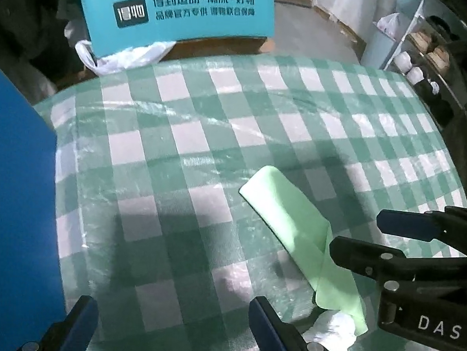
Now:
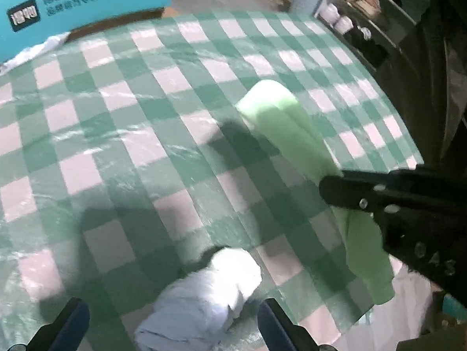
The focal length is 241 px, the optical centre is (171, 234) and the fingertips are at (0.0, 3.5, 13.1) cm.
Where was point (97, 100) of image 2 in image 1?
[226, 131]
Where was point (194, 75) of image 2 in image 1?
[313, 127]
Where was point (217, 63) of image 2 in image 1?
[332, 118]
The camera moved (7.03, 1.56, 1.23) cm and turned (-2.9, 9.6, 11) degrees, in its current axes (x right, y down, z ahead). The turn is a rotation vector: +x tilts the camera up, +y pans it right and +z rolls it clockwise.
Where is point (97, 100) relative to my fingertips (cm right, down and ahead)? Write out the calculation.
Match in image 1: (226, 131)
Lens distortion: too large to triangulate
Estimated depth ≈ 20.3 cm
Right of the camera ≈ -7.3 cm
Down from the camera ≈ -13.1 cm
Offset = (right, down, depth) - fingertips = (-7.3, -13.1, 20.3) - (0.0, 3.5, 13.1) = (-7.3, -16.6, 7.2) cm
Between the fingers? no
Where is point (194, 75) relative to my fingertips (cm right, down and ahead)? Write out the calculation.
Match in image 1: (313, 127)
Lens distortion: too large to triangulate
Estimated depth ≈ 21.9 cm
Right of the camera ≈ 2.4 cm
Down from the camera ≈ -17.0 cm
Offset = (right, down, depth) - fingertips = (2.4, -17.0, 21.9) - (0.0, 3.5, 13.1) = (2.4, -20.5, 8.8) cm
Between the fingers? no
